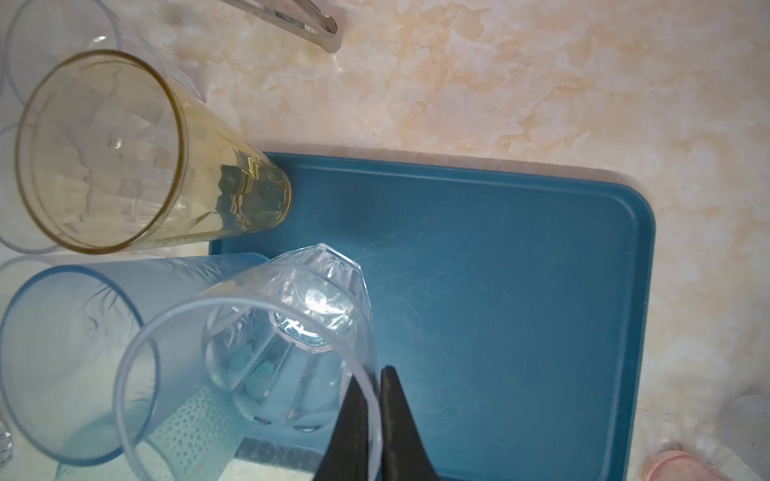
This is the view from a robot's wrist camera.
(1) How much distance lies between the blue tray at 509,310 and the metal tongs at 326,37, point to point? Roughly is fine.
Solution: 27 cm.
